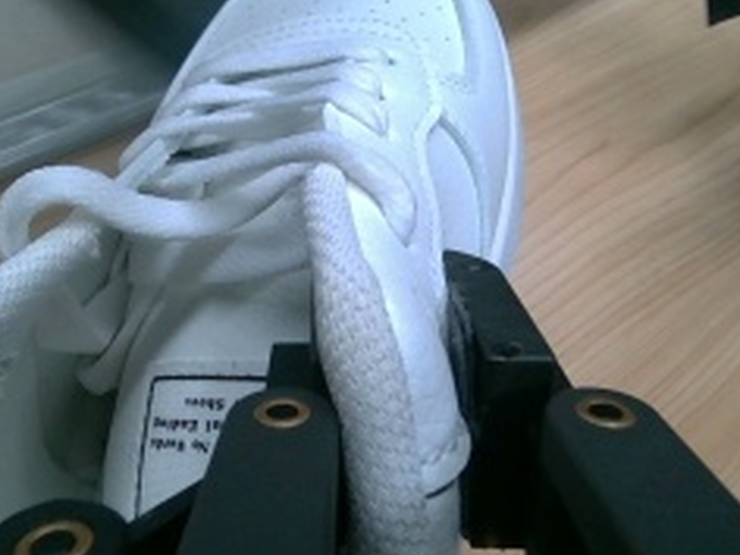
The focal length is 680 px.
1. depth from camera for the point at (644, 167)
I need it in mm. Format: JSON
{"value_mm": 355}
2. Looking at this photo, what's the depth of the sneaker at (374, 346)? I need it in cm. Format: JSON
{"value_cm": 8.0}
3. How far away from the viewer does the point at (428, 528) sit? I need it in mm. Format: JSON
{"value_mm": 75}
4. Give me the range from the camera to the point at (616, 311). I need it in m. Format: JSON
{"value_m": 0.300}
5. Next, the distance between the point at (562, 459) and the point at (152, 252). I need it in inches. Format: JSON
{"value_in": 3.2}
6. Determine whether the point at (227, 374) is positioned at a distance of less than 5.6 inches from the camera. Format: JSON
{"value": true}
